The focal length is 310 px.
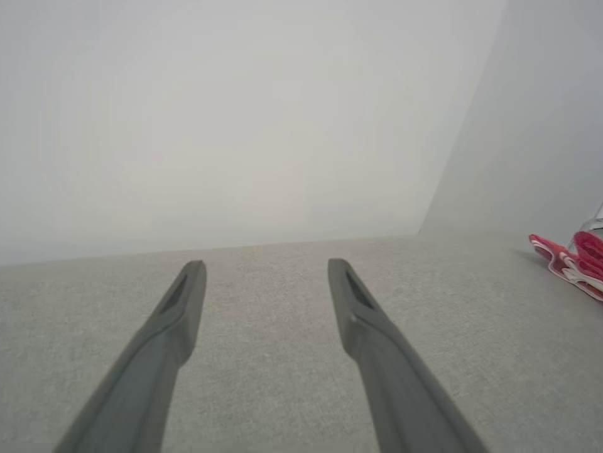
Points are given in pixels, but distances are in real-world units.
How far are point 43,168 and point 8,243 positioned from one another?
134 mm

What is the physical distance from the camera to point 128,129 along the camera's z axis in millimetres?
408

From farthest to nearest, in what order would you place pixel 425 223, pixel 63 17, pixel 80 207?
1. pixel 425 223
2. pixel 80 207
3. pixel 63 17

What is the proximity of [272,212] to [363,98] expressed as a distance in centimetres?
25.7

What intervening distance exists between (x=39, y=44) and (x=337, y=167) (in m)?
0.473

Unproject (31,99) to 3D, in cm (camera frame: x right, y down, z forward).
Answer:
(-33.6, -15.8, 34.3)

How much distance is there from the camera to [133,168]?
1.430 ft

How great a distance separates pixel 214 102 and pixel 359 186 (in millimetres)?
330

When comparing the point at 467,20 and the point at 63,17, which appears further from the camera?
the point at 467,20

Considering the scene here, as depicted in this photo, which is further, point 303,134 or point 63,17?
point 303,134

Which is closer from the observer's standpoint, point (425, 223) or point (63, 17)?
point (63, 17)

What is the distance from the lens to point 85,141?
392 millimetres

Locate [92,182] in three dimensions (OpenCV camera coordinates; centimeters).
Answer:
(-30.4, -6.4, 42.1)

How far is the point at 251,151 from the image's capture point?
0.502 metres

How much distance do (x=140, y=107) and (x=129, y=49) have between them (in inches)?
2.87

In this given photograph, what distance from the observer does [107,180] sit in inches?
16.89

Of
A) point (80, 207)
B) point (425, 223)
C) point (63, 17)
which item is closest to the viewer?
point (63, 17)

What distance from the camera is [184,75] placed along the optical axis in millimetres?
404

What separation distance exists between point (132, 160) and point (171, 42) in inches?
6.75

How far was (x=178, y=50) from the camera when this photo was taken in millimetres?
382

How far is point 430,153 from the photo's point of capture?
26.52 inches

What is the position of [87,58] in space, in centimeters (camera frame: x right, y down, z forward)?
(-26.3, -20.8, 34.6)

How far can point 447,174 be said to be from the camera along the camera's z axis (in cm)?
72.9
